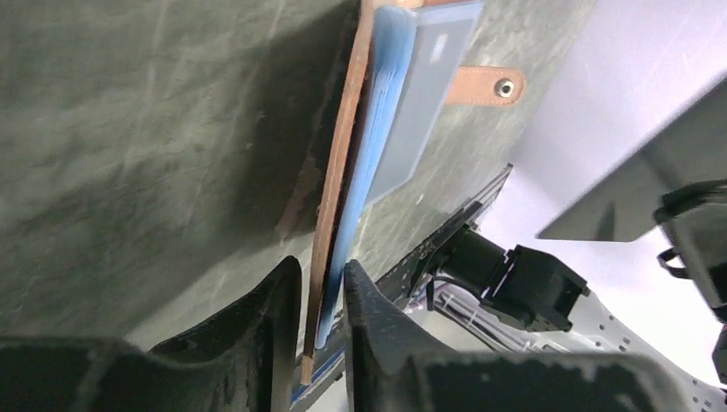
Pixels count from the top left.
<question>Looking at this photo, what's the depth of the spot at (224,354) (inches)?</question>
<answer>Approx. 2.6 inches</answer>
<question>From the camera's viewpoint, is the spot at (181,251) closer in than the spot at (583,109)? Return a boolean.</question>
<answer>True</answer>
<question>Verify: the spot at (34,102) has smaller depth from the camera than the spot at (643,21). Return a boolean.</question>
<answer>True</answer>
<question>What is the distance between the camera and the spot at (539,21) (inches)?</question>
<answer>Approx. 14.3 inches</answer>
<question>distance from camera to the spot at (341,214) (inches)?</question>
<answer>Approx. 5.4 inches</answer>
<question>Say how far the spot at (341,214) is from the spot at (34,102). (in inches)</question>
<answer>Approx. 3.4 inches</answer>
